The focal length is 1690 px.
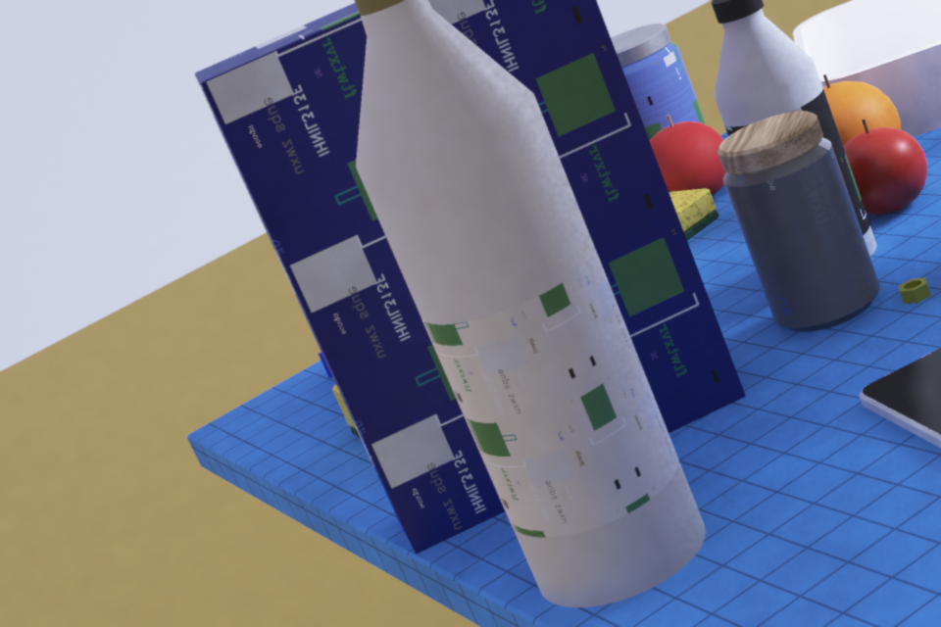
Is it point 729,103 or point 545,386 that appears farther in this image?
point 729,103

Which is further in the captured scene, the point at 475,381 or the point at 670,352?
the point at 670,352

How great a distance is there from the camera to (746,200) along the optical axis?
0.987 metres

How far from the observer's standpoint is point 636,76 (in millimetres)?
1365

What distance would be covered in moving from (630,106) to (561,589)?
0.265 m

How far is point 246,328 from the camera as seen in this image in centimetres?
467.5

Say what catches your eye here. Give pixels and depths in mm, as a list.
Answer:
- nut (915, 291): 986 mm

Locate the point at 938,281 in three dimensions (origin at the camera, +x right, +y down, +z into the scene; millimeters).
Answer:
(278, -19, 1005)

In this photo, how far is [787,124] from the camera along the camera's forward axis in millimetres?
990

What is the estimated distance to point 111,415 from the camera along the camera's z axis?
440.2 cm

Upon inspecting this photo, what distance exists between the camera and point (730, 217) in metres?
1.274

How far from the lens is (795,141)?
96.9 centimetres

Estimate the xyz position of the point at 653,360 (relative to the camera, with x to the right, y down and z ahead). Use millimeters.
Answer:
(102, 26, 944)

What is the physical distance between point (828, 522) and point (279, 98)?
34.5cm

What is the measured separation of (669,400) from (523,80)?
0.655 feet

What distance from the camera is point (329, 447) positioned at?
45.40 inches

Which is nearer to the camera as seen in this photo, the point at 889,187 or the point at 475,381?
the point at 475,381

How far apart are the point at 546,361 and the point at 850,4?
841 millimetres
